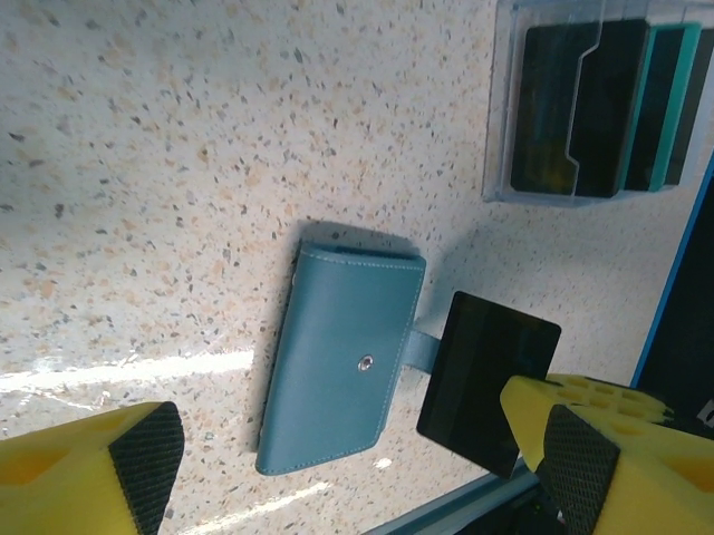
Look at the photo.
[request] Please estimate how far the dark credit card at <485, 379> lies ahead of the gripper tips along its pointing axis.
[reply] 103 millimetres
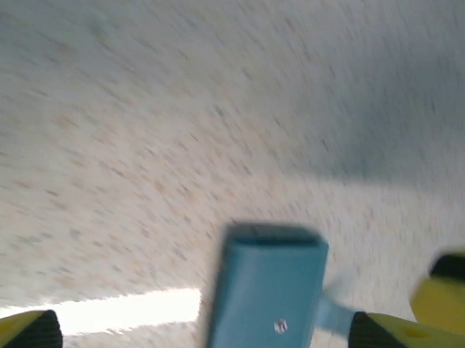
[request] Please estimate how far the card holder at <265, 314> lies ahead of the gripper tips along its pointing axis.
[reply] 96 millimetres
